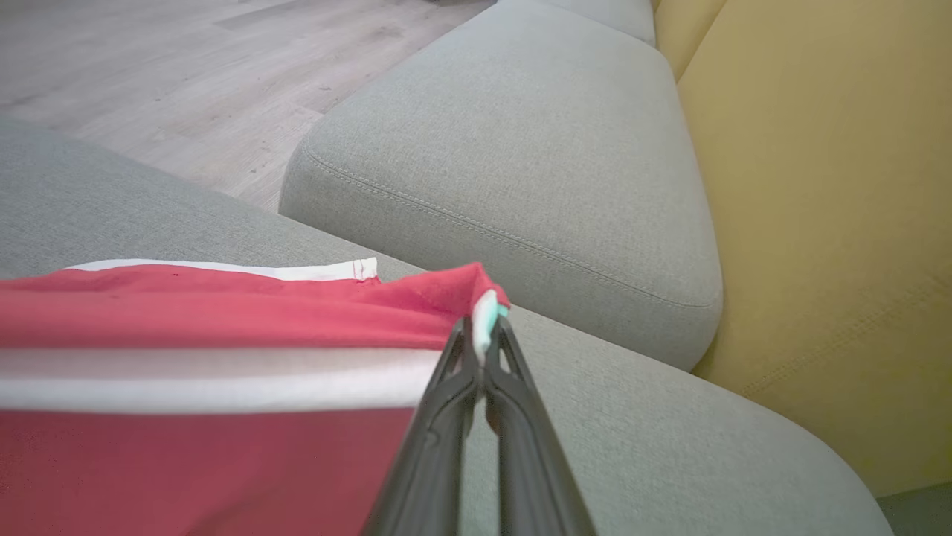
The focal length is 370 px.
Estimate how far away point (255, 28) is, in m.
1.31
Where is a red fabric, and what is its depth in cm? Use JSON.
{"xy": [146, 475], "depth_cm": 15.6}
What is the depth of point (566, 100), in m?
0.57
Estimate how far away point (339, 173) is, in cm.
40.4
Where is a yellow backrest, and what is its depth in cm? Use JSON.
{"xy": [814, 84], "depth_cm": 46.4}
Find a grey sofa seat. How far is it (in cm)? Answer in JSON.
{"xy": [503, 158], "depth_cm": 43.9}
